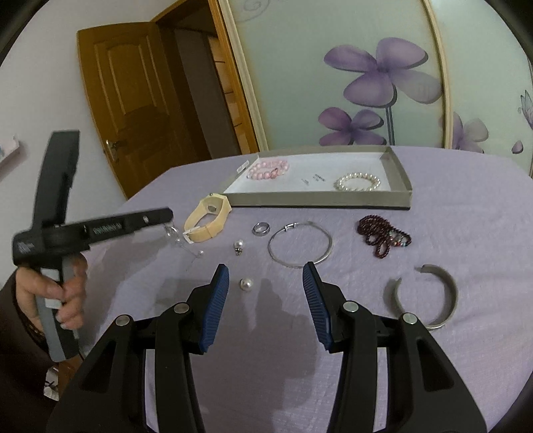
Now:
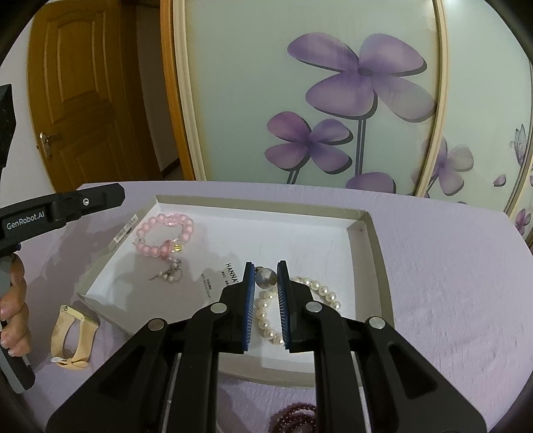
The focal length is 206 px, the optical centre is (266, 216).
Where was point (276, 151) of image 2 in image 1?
[328, 138]
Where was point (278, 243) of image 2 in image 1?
[341, 165]
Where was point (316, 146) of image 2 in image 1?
[357, 132]
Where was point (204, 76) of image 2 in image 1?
[264, 85]
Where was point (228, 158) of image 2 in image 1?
[289, 148]
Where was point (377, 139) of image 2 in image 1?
[402, 121]
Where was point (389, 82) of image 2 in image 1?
[402, 75]
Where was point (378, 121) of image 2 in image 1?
[400, 106]
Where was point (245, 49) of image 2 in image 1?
[292, 62]
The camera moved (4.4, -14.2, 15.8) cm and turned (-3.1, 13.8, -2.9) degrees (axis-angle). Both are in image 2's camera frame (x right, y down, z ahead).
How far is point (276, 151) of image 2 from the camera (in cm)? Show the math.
In image 1: (328, 138)
Lens distortion: too large to triangulate
Estimated depth ≈ 63.7 cm
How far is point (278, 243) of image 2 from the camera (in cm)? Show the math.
In image 1: (341, 165)
Lens distortion: too large to triangulate
Estimated depth ≈ 22.7 cm
